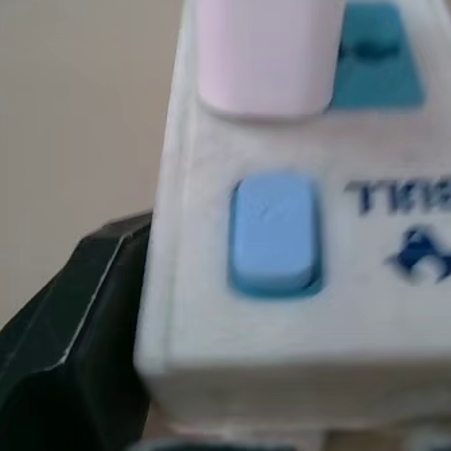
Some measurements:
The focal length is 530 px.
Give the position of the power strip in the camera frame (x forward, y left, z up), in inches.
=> (2.8, -0.3, -0.5)
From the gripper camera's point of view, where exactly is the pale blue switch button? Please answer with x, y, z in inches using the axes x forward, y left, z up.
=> (2.7, 0.0, -0.4)
